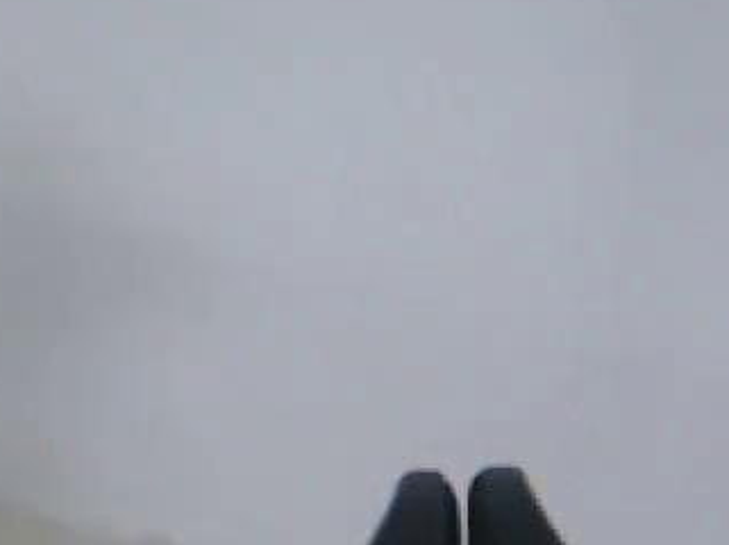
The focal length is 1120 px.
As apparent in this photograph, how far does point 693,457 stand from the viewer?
0.677 m

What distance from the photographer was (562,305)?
2.211 ft

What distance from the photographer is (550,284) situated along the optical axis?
67.3cm

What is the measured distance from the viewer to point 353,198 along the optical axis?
68.5cm

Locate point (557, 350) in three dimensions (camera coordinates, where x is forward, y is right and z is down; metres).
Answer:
(0.680, 0.118, 0.048)

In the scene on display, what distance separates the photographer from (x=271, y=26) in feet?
2.206

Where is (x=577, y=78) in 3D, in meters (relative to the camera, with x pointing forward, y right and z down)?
(0.645, 0.125, -0.114)

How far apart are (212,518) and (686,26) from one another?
427mm

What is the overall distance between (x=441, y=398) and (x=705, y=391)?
16.2 centimetres

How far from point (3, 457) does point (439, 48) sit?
38.6cm

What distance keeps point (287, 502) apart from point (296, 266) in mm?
154

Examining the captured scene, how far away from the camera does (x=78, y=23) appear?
69.3 cm

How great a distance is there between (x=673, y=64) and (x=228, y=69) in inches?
10.43

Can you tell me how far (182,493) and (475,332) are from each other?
0.219 metres

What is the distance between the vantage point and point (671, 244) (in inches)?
25.77

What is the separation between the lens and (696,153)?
641 mm

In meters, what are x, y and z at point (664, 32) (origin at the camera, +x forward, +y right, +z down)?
(0.631, 0.173, -0.139)

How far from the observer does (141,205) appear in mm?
709
